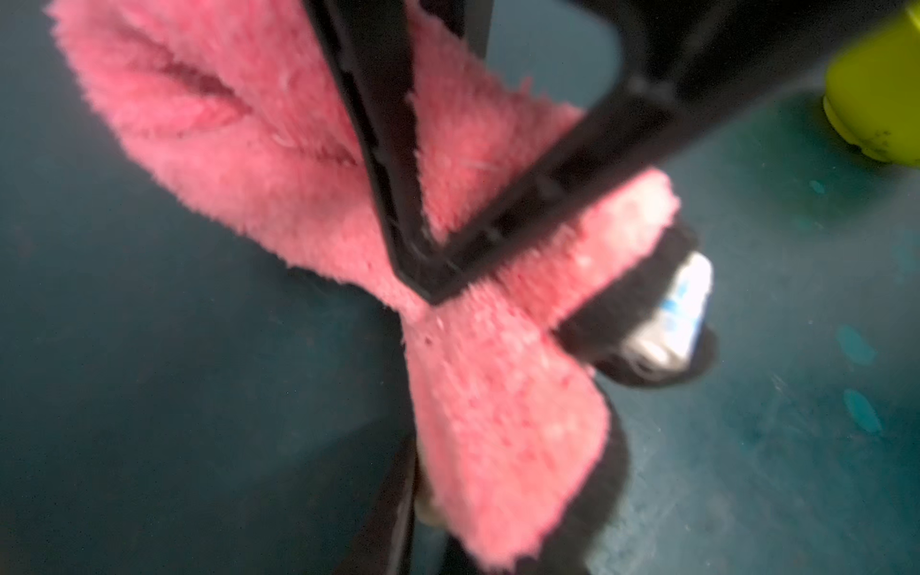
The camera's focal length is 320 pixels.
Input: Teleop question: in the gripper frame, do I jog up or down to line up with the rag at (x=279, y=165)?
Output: Up.
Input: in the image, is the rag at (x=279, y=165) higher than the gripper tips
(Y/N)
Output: Y.
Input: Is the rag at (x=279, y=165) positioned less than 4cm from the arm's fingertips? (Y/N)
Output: N.
